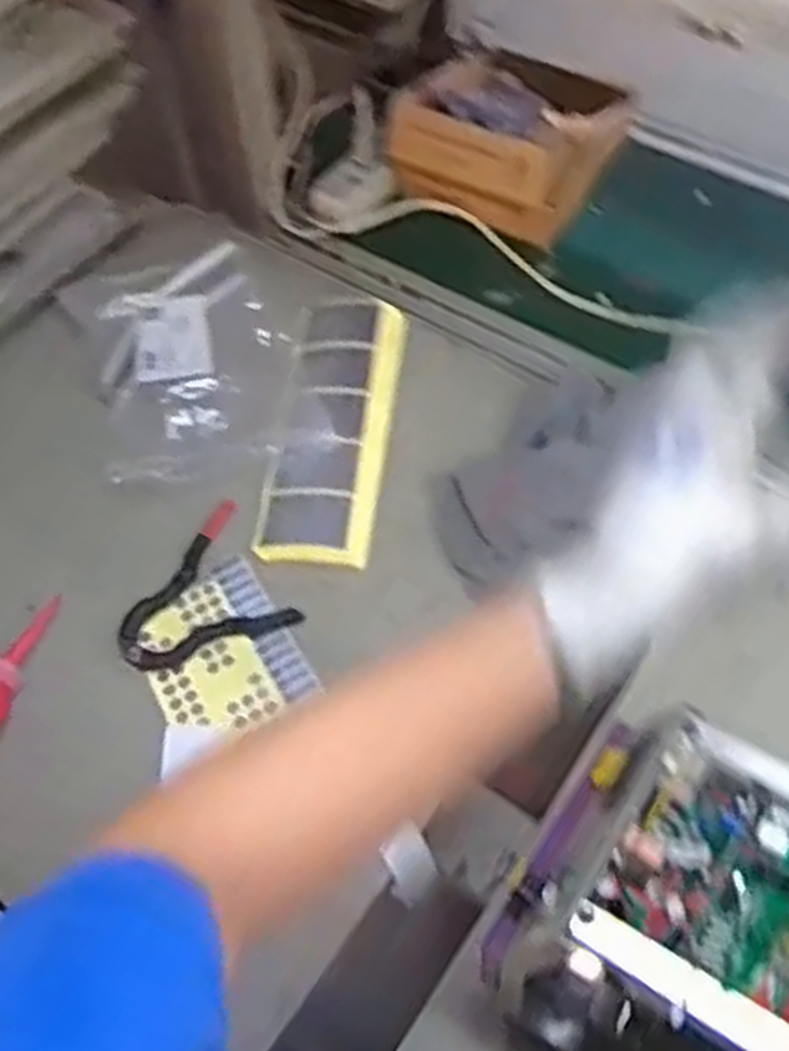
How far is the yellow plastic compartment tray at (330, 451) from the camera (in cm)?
92.2
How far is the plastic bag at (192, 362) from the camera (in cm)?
95.3
